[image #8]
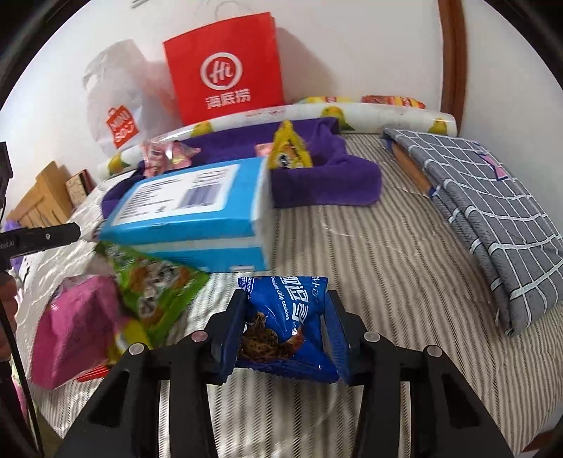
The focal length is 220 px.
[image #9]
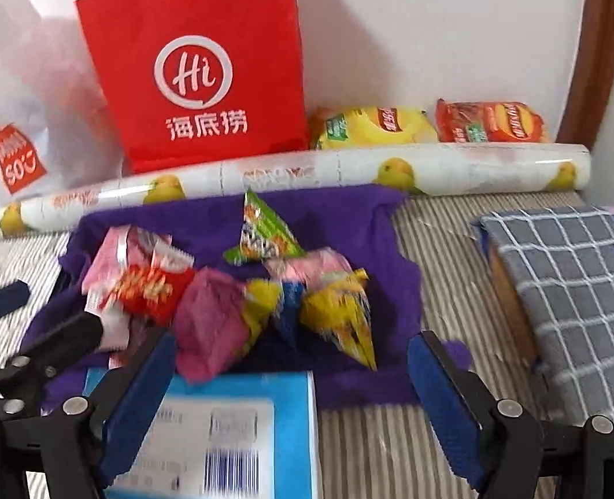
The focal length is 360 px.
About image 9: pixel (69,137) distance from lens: 13.6 inches
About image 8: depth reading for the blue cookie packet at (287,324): 4.0 inches
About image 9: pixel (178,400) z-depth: 7.5 inches
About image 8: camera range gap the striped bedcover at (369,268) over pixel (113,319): 2.5 inches
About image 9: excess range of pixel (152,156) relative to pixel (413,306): 5.4 inches
